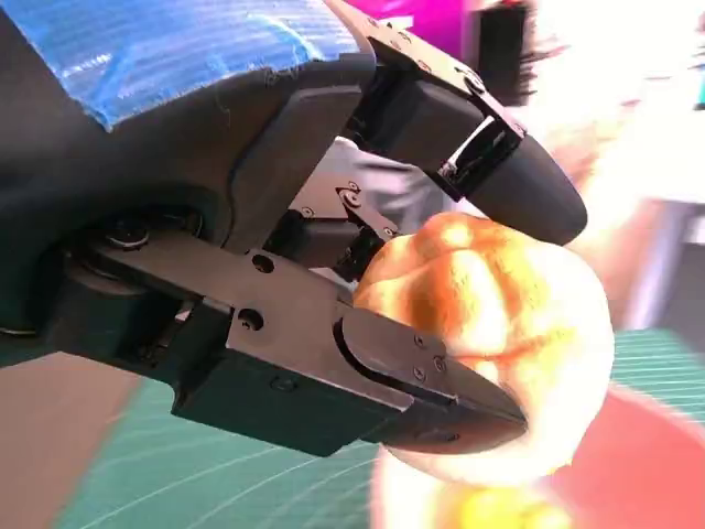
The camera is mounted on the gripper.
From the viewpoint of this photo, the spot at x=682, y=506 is 249 millimeters away.
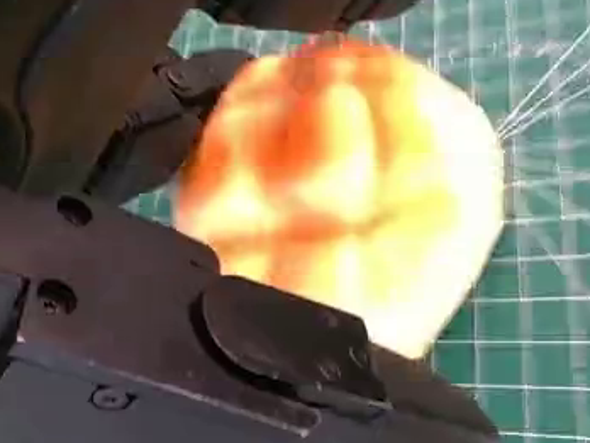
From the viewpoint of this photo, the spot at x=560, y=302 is 155 millimeters away.
